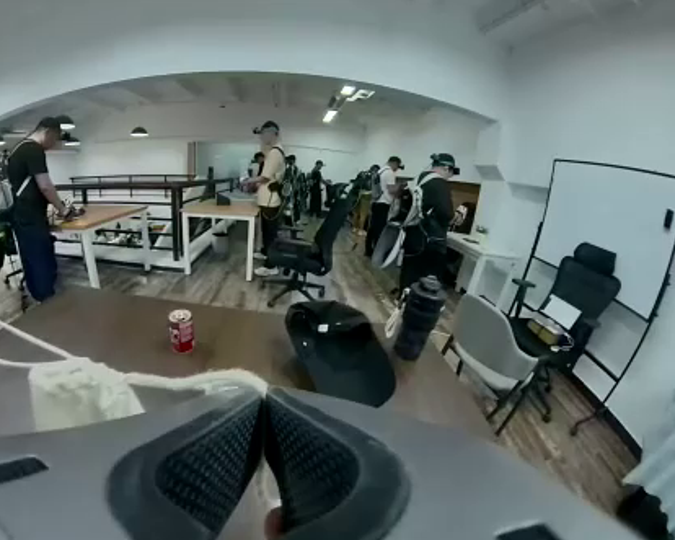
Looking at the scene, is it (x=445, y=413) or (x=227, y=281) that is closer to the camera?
(x=445, y=413)

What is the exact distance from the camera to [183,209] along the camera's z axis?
82.26 inches

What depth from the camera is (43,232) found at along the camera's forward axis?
87.5 centimetres

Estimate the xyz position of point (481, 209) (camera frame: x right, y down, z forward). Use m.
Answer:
(1.781, -0.708, 2.912)

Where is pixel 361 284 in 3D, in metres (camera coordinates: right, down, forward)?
(0.279, 0.171, 2.946)

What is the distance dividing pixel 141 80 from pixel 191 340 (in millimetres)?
2857

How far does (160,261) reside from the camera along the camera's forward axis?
2.27 metres

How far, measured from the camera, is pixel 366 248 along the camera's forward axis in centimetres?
410.8

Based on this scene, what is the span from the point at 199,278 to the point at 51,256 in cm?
141.6

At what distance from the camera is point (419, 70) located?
2077 mm

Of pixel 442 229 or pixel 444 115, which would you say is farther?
pixel 444 115

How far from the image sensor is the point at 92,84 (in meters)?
1.32

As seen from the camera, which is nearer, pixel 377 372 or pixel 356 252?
pixel 377 372

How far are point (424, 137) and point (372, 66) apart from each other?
2.33 m

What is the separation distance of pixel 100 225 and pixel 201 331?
168.3 centimetres

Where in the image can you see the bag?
[80,390]

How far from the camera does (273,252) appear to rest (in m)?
2.12

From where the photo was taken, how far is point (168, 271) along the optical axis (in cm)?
226.4
